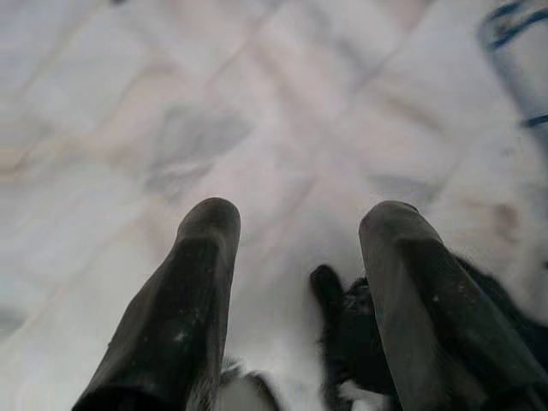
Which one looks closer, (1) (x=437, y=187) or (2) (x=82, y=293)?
(2) (x=82, y=293)

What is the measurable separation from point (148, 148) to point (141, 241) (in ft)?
0.58

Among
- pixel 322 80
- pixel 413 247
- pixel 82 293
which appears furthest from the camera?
pixel 322 80

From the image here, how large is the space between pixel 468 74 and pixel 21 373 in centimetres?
115.5

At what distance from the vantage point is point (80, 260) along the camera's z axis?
597 mm

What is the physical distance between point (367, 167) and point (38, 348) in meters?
0.74

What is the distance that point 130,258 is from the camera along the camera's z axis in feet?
2.04

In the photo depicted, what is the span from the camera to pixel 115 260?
0.61 m

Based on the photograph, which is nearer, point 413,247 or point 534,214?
point 413,247

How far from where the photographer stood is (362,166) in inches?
31.56

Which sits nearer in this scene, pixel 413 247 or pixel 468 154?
pixel 413 247

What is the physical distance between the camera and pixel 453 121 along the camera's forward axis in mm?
856

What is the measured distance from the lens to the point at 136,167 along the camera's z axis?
0.64 m

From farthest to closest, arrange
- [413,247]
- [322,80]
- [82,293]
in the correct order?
[322,80] → [82,293] → [413,247]

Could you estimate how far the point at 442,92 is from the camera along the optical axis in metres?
0.85

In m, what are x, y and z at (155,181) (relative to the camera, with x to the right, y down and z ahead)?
(-0.226, -0.052, 0.650)

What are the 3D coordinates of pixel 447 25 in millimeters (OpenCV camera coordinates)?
(451, -475, 866)

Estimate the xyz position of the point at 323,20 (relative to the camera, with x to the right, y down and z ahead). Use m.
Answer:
(0.119, -0.447, 0.803)

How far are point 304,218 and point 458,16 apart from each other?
0.69 m

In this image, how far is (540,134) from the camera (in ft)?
3.03

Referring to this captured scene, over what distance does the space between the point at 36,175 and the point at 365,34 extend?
772 mm

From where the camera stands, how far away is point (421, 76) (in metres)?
0.84

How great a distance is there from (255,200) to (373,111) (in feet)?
1.23
